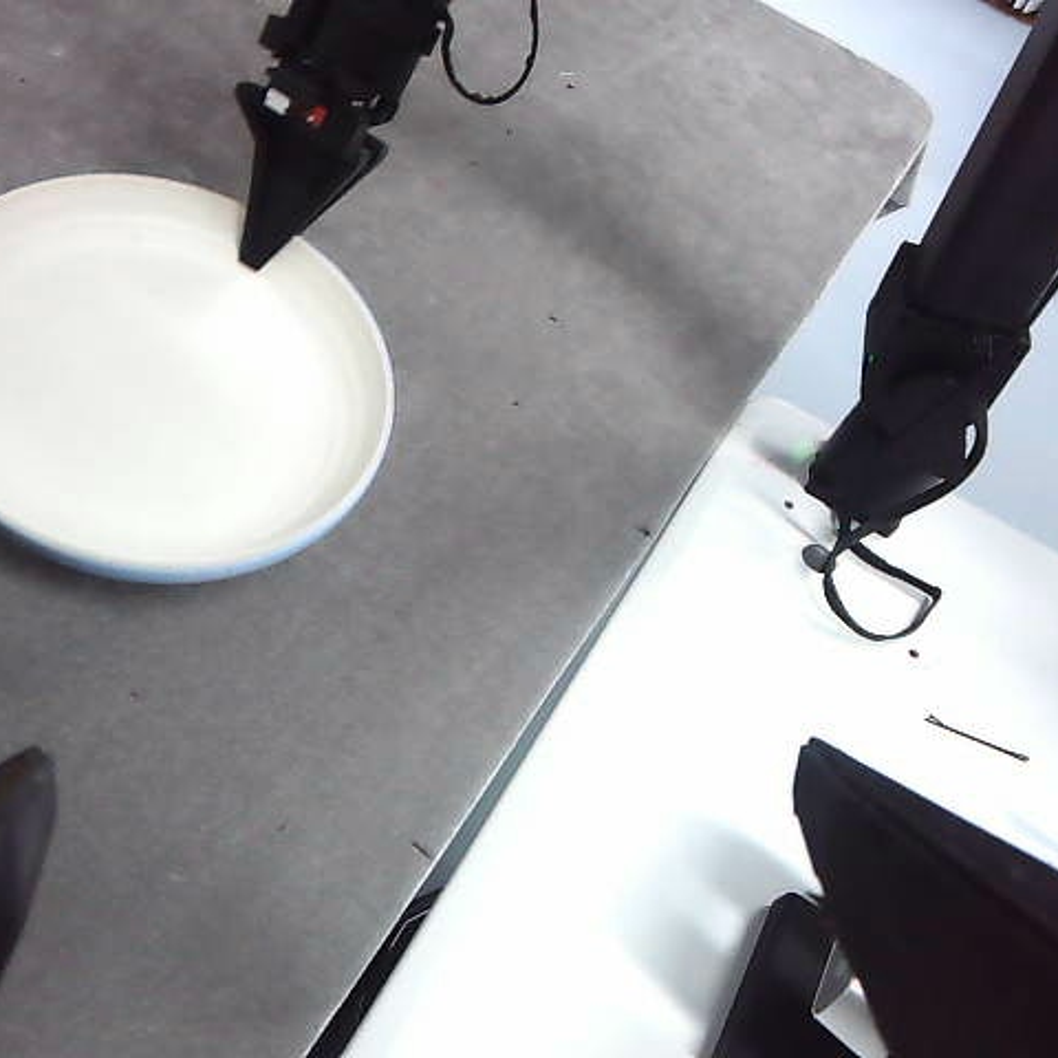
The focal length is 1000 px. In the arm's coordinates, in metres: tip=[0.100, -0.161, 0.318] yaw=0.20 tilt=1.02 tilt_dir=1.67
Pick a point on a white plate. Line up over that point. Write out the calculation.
White plate: at (159, 408)
Going straight down, the gripper lands: below the image
Gap right in the image ≈ -0.092 m
Gap up in the image ≈ 0.296 m
Image right, in the arm's axes = (cos(yaw), sin(yaw)) = (cos(0.20), sin(0.20)) = (0.980, 0.199)
Image up, in the arm's axes = (-sin(yaw), cos(yaw)) = (-0.199, 0.980)
Move = gap right * image right + gap up * image up = -0.092 * (0.980, 0.199) + 0.296 * (-0.199, 0.980) = (-0.149, 0.272) m
Goal = tip + move = (0.100, -0.161) + (-0.149, 0.272) = (-0.049, 0.111) m
Length of the move = sqrt((-0.149)^2 + 0.272^2) = 0.310 m
Lined up before the move (within 0.02 m)? 0.310 >= 0.02, so no
